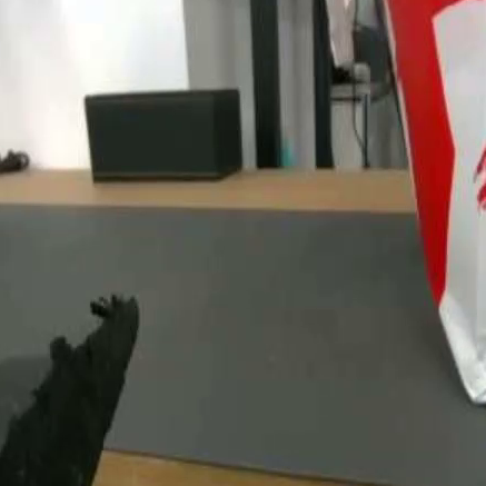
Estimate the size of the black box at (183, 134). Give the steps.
Real size ≈ 22.3 cm
Opposite edges: (89, 138), (240, 133)
Size in the image = √((240 - 89)² + (138 - 133)²) = 151 px
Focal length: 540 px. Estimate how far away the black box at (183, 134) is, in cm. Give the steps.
Distance = focal length · real size / size in the image = 540 · 22.3 / 151 = 79.7 cm
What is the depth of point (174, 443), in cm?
24.6
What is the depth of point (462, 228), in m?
0.241
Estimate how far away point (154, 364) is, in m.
0.311
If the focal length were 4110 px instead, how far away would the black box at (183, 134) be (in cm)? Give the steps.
Distance = focal length · real size / size in the image = 4110 · 22.3 / 151 = 607.0 cm
